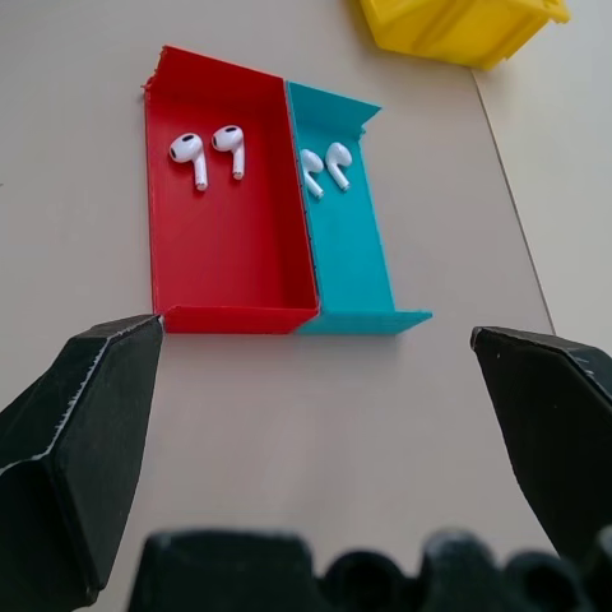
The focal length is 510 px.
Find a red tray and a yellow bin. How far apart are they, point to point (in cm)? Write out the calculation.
Red tray: pixel (232, 267), depth ≈ 26.3 cm
Yellow bin: pixel (469, 32), depth ≈ 40.2 cm
Offset across the image ≈ 26.6 cm
Depth offset = 40.2 − 26.3 = 13.9 cm
Total distance = √(offset across the image² + depth offset²) = √(26.6² + 13.9²) = 30.0 cm
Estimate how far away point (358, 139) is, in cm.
34.7
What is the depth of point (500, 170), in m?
0.428
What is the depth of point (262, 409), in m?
0.241
